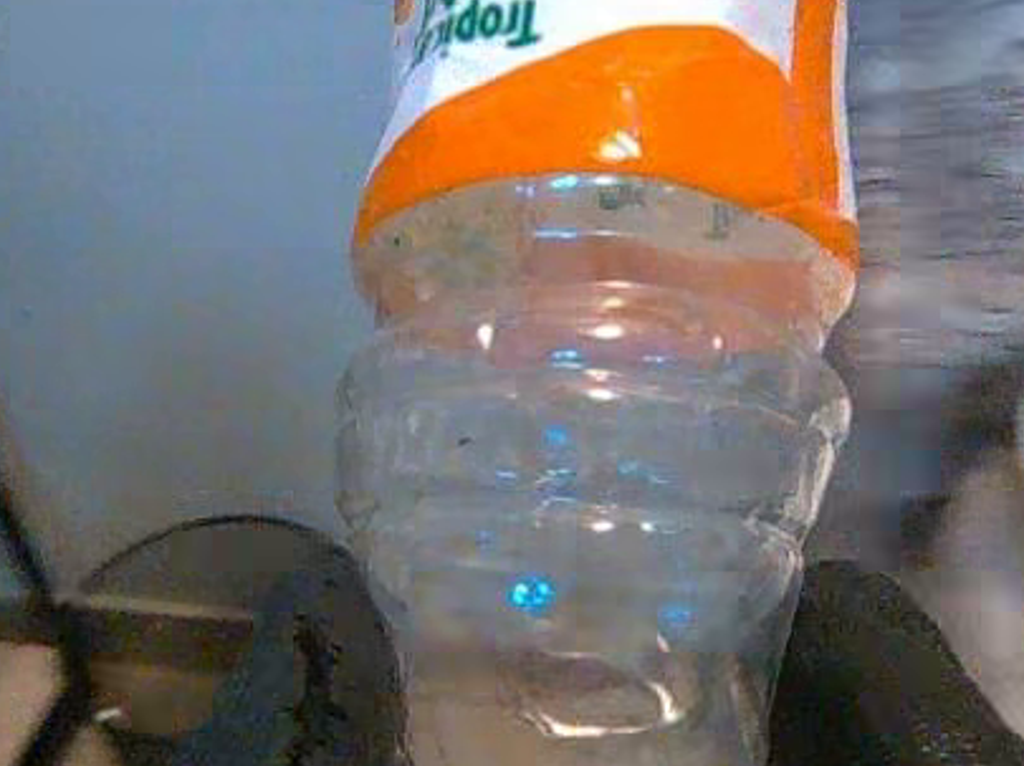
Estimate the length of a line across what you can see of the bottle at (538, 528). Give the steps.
Real size ≈ 3.9 cm
Opposite edges: (349, 524), (801, 535)
Apparent size = √((801 − 349)² + (535 − 524)²) = 452 px
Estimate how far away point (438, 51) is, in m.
0.086
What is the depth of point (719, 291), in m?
0.082
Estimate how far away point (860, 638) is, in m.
0.077
